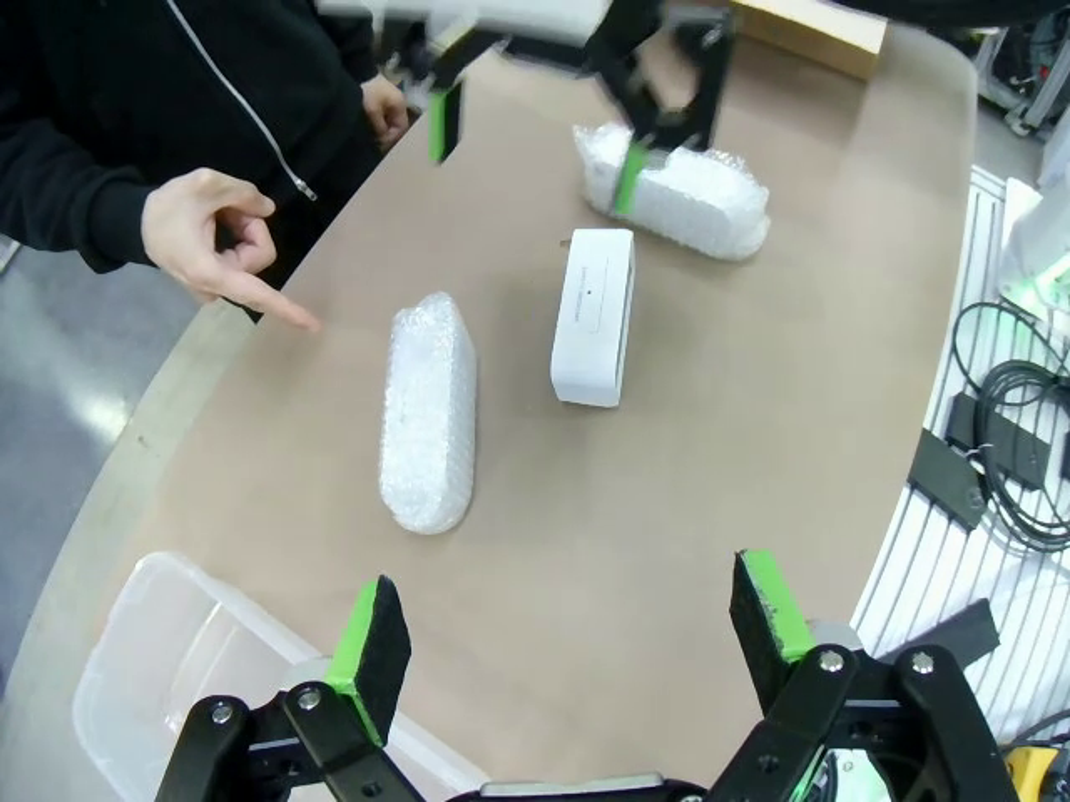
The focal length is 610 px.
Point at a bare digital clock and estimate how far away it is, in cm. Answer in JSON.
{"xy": [594, 316], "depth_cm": 43.7}
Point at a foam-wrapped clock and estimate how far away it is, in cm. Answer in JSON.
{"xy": [430, 416], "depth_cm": 41.8}
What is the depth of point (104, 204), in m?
0.371
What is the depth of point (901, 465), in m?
0.437
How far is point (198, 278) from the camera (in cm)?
36.0
